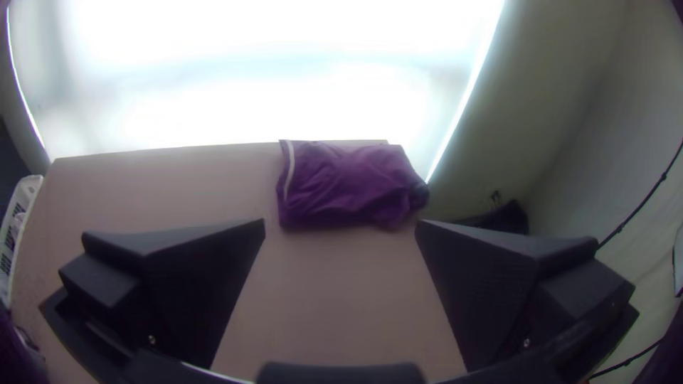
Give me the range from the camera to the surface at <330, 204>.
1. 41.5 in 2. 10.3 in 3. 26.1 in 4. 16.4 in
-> 4
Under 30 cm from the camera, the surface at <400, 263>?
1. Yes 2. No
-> 2
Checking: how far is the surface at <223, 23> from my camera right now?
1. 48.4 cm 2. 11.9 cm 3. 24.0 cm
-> 1
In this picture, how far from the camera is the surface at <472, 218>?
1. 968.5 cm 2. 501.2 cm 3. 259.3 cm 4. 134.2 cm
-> 4
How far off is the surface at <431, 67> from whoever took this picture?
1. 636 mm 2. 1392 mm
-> 1
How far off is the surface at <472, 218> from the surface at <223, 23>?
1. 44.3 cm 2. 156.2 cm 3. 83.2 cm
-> 2
